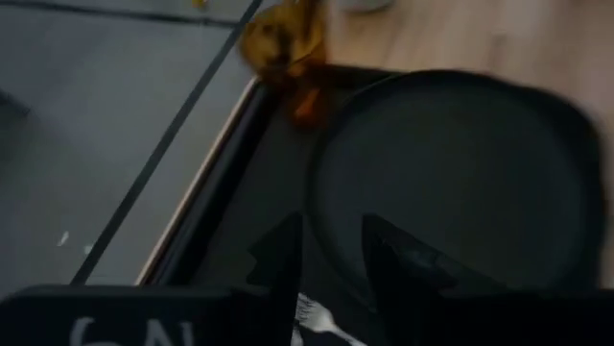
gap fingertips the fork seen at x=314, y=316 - 20.5 centimeters.
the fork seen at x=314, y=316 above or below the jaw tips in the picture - Below.
